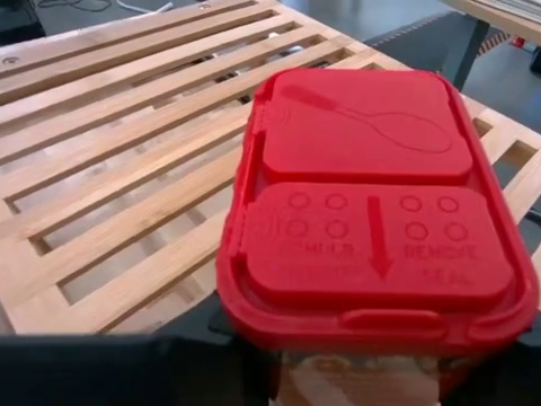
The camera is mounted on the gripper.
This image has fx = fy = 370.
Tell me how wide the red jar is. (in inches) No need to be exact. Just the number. 2
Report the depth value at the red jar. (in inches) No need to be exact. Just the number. 2
